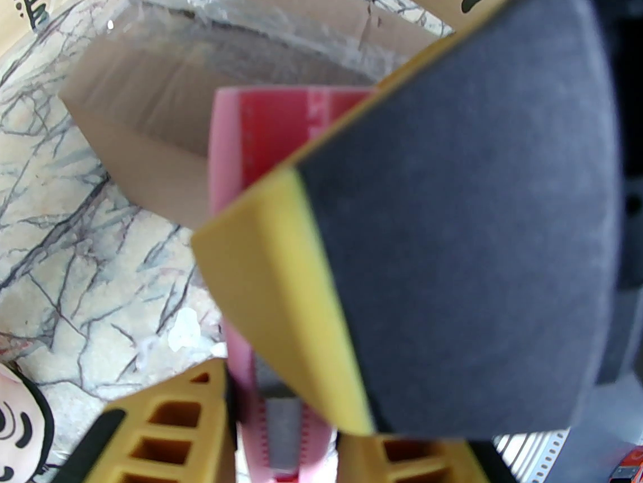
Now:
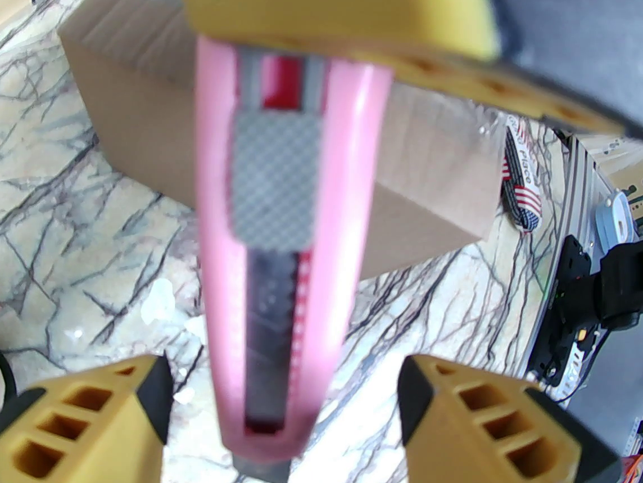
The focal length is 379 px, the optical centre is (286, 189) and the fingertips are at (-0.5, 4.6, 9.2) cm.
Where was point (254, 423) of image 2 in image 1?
[277, 477]
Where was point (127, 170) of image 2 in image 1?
[144, 203]
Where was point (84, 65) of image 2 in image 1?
[89, 124]
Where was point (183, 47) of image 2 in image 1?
[187, 108]
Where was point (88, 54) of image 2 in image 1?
[91, 117]
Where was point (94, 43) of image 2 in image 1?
[96, 107]
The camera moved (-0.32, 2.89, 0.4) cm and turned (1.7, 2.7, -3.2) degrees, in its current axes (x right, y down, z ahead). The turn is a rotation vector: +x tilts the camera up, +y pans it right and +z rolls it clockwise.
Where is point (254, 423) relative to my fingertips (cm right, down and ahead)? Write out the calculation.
Match in image 1: (277, 477)
Lens distortion: too large to triangulate
Estimated depth: about 7.8 cm
Right of the camera: about -0.8 cm
Down from the camera: about 5.7 cm
Offset = (right, down, depth) - fingertips = (-0.8, 5.7, 7.8) - (-0.5, 4.6, 9.2) = (-0.3, 1.1, -1.4) cm
Between the fingers? yes
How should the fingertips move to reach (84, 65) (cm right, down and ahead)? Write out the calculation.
Match in image 1: (89, 124)
Lens distortion: too large to triangulate
Estimated depth: about 15.9 cm
Right of the camera: about -10.0 cm
Down from the camera: about -6.1 cm
Offset = (right, down, depth) - fingertips = (-10.0, -6.1, 15.9) - (-0.5, 4.6, 9.2) = (-9.5, -10.7, 6.7) cm
Between the fingers? no
